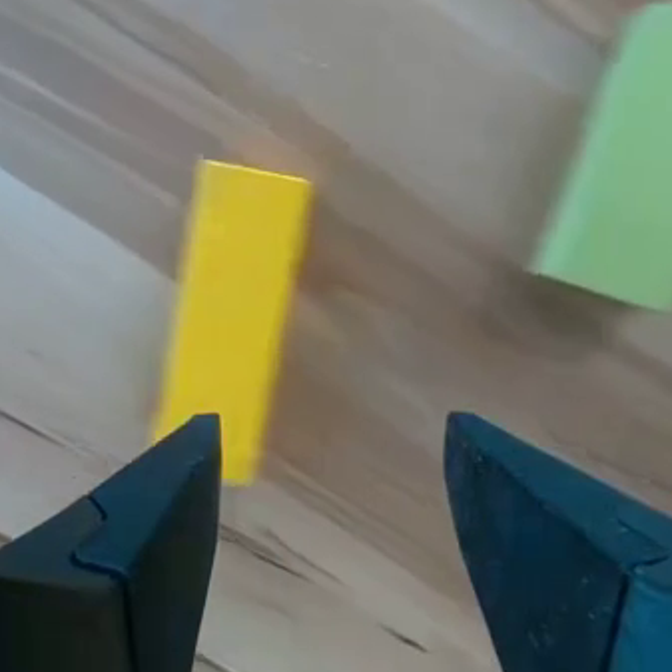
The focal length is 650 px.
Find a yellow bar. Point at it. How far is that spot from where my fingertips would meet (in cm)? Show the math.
Where the fingertips would meet: pixel (343, 438), depth ≈ 10.9 cm
Yellow bar: pixel (248, 224), depth ≈ 14.8 cm
Forward = object depth - fingertip depth = 14.8 - 10.9 = 3.9 cm
Right of the fingertips ≈ -1.8 cm
Down from the fingertips ≈ -4.2 cm
Total distance = √(forward² + right² + down²) = √(3.9² + (-1.8)² + (-4.2)²) = 6.0 cm
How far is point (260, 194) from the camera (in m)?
0.147
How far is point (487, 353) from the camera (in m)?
0.162
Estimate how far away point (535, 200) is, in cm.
15.5
